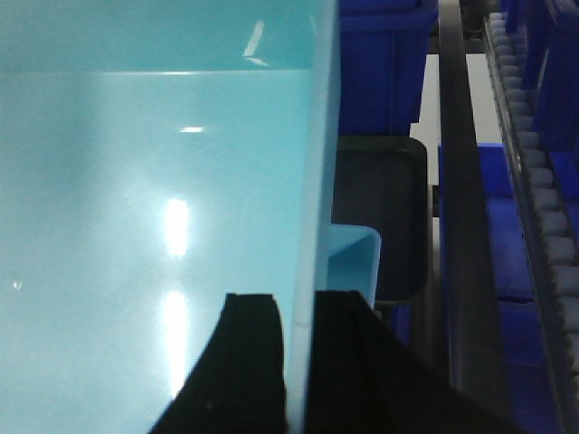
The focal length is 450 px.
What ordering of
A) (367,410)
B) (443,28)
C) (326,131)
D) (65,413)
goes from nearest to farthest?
(367,410) < (326,131) < (65,413) < (443,28)

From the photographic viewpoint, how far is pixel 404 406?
2.75 inches

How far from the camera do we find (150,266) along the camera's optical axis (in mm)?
214

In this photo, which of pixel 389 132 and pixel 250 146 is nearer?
pixel 250 146

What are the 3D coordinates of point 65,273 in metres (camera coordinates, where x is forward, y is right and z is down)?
(0.217, -0.107, 0.034)

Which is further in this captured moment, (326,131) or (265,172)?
(265,172)

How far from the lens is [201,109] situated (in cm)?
23.0

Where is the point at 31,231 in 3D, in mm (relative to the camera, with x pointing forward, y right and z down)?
(223, -127, 14)

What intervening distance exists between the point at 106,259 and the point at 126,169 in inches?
1.78

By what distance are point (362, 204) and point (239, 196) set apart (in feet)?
1.106

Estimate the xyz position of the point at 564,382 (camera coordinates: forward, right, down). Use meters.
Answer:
(0.367, 0.225, 0.147)

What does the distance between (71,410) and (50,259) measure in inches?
2.77

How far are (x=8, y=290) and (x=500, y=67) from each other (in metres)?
0.701

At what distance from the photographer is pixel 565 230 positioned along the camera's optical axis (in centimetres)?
44.3

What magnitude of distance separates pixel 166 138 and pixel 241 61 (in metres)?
0.056

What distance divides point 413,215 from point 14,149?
0.402 meters

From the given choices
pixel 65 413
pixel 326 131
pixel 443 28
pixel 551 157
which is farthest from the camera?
pixel 443 28

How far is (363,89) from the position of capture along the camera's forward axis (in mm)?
542

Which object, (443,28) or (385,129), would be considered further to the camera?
(443,28)

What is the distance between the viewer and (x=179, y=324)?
8.22 inches

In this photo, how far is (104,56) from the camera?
0.768 feet

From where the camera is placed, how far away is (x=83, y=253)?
0.218 meters

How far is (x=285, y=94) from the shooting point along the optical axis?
9.27 inches
